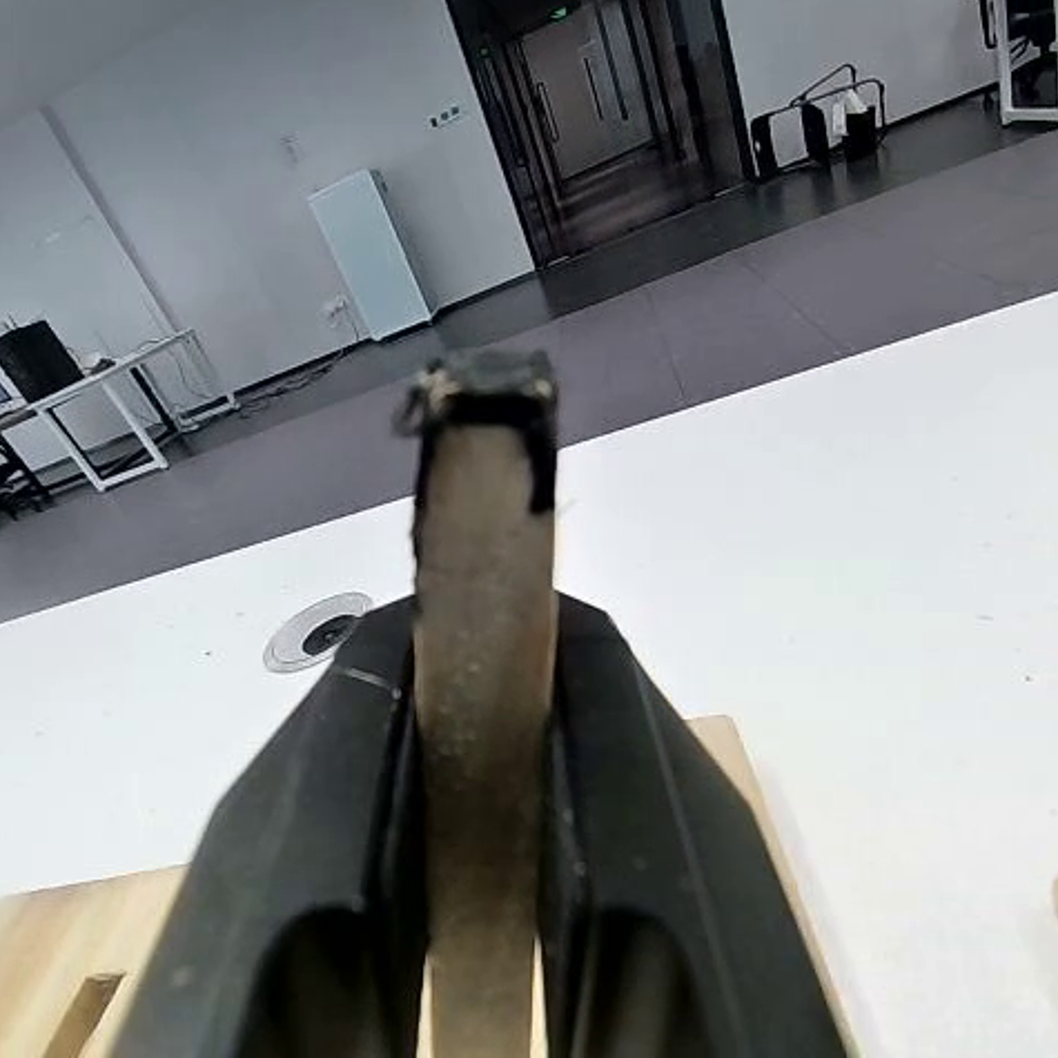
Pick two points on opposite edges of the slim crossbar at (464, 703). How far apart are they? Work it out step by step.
Actual size: about 1.3 cm
Edge pixels: (416, 704), (552, 703)
Apparent size = sqrt((552 - 416)^2 + (704 - 703)^2) = 136 px
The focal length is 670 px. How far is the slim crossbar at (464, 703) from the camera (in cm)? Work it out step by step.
Depth = focal length * actual size / apparent size = 670 * 1.3 / 136 = 6.4 cm
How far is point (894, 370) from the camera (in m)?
0.33
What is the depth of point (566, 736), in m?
0.06
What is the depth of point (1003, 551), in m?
0.21
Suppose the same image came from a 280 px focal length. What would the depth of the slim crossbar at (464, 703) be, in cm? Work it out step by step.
Depth = focal length * actual size / apparent size = 280 * 1.3 / 136 = 2.7 cm
